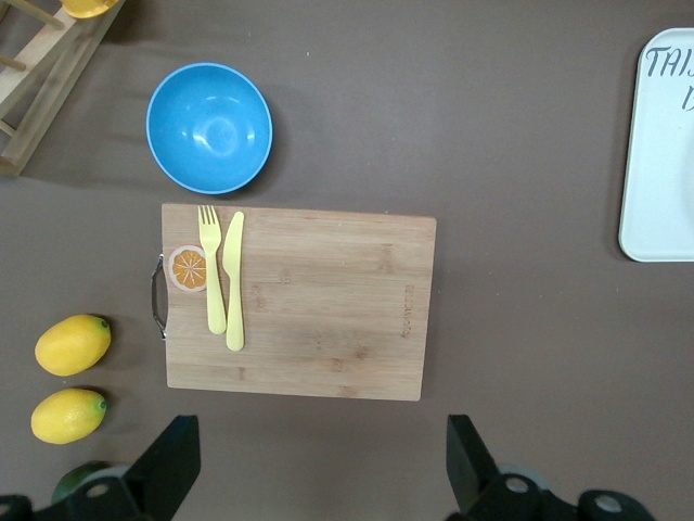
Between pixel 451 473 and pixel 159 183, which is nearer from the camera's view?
pixel 451 473

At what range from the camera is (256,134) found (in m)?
0.476

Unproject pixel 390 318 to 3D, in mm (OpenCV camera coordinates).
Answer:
(50, 66, 521)

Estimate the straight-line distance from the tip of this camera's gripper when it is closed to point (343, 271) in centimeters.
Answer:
35.0

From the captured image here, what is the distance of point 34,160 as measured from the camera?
49.7cm

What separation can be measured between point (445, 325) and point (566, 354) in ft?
0.539

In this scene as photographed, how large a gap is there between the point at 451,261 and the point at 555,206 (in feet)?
0.462

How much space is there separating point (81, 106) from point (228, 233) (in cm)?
22.4

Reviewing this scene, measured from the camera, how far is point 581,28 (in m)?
0.471

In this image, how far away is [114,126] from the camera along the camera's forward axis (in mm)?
490

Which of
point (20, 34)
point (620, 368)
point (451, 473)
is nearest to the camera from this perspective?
point (451, 473)

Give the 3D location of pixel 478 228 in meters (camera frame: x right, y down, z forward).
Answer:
(0.156, -0.045, 0.511)

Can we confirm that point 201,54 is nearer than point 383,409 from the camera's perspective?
Yes

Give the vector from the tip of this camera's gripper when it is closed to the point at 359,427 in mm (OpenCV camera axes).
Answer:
(22, 153, 393)

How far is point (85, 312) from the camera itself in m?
0.530

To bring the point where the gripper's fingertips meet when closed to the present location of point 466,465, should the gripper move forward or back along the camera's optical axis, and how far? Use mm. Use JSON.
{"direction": "back", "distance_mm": 43}

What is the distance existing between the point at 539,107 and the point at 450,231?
0.574 feet

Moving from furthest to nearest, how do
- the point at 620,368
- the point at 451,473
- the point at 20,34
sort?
1. the point at 620,368
2. the point at 20,34
3. the point at 451,473

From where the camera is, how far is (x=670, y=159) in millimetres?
494

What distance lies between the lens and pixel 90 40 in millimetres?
459

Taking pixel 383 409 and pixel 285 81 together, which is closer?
pixel 285 81

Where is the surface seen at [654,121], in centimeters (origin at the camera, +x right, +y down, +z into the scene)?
(35.5, -16.8, 48.7)

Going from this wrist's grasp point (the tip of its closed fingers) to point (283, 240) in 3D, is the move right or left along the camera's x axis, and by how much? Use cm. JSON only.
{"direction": "left", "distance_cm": 7.0}

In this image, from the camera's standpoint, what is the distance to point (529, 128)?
49.1 cm

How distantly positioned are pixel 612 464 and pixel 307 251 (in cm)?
50.3

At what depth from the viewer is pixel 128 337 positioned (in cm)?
53.6

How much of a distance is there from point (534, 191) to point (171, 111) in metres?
0.426
